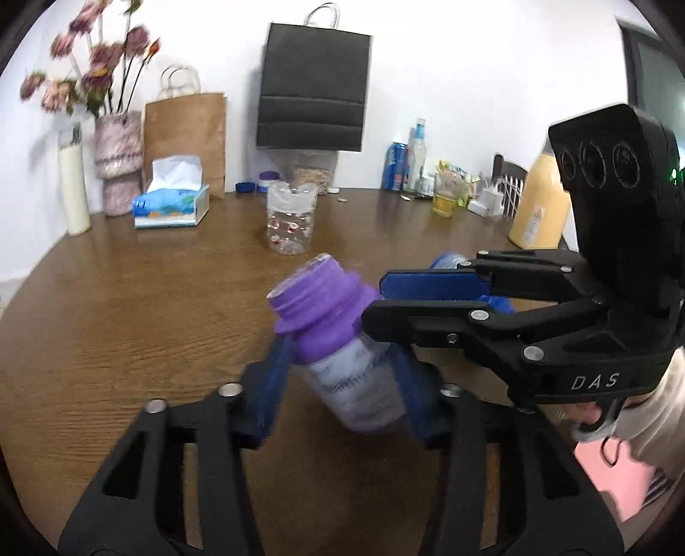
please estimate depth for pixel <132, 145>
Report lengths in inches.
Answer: 15.2 inches
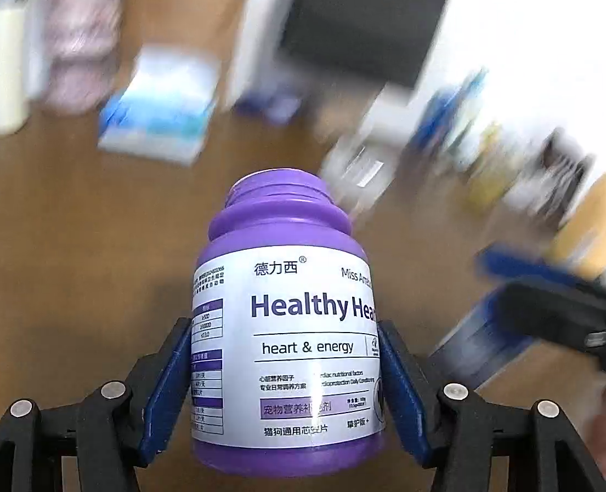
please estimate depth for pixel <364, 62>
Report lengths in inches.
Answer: 19.9 inches
